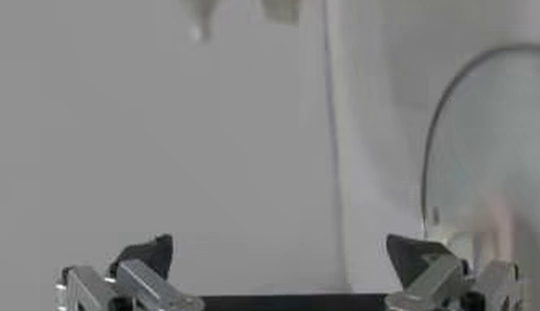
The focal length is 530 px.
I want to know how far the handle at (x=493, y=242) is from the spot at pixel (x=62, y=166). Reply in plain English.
About 51.0 cm apart.
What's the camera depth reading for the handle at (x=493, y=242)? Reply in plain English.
Around 38.0 cm.
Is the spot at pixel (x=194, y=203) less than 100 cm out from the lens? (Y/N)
Y
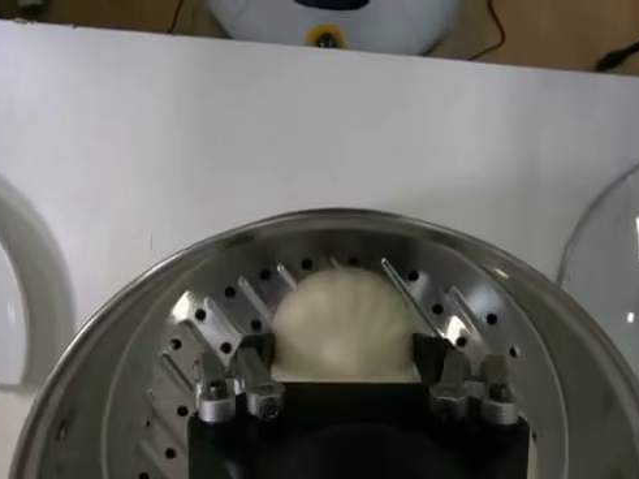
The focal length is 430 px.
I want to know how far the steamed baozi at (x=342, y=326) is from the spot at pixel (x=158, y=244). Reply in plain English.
About 23.8 cm apart.
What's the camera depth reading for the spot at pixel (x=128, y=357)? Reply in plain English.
Around 23.1 cm.
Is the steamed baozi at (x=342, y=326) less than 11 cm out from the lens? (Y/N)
N
